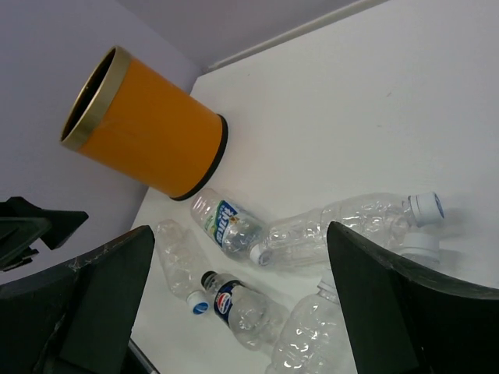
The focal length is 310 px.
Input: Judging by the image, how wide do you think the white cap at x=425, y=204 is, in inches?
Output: about 1.0 inches
